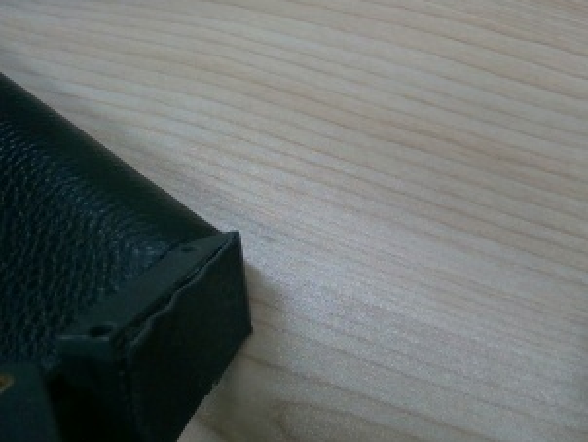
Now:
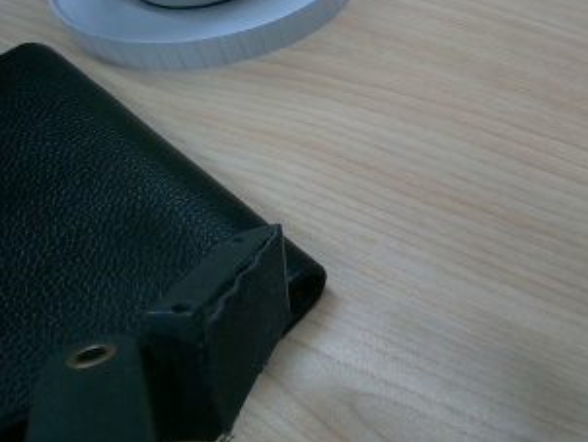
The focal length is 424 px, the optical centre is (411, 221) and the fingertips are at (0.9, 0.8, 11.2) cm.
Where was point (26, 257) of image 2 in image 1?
out of view
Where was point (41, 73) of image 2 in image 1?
out of view
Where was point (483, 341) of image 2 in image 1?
[455, 317]
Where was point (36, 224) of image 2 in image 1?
out of view
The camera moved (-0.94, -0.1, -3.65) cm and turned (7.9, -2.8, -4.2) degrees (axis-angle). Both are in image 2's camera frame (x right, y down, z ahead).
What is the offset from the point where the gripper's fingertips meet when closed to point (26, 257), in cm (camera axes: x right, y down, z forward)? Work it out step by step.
In image 1: out of view, so can't triangulate
Depth by eye ≈ 12.7 cm
Right of the camera = (x - centre x) × depth / focal length = (26 - 411) × 12.7 / 424 = -11.5 cm
Down from the camera = (y - centre y) × depth / focal length = (257 - 221) × 12.7 / 424 = 1.1 cm
Offset = (right, down, depth) - fingertips = (-11.5, 1.1, 12.7) - (0.9, 0.8, 11.2) = (-12.4, 0.3, 1.5) cm
Between the fingers? no
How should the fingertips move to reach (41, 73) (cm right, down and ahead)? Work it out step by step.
In image 1: out of view, so can't triangulate
Depth by eye ≈ 17.2 cm
Right of the camera = (x - centre x) × depth / focal length = (41 - 411) × 17.2 / 424 = -15.0 cm
Down from the camera = (y - centre y) × depth / focal length = (73 - 221) × 17.2 / 424 = -6.0 cm
Offset = (right, down, depth) - fingertips = (-15.0, -6.0, 17.2) - (0.9, 0.8, 11.2) = (-15.9, -6.8, 6.0) cm
Between the fingers? no
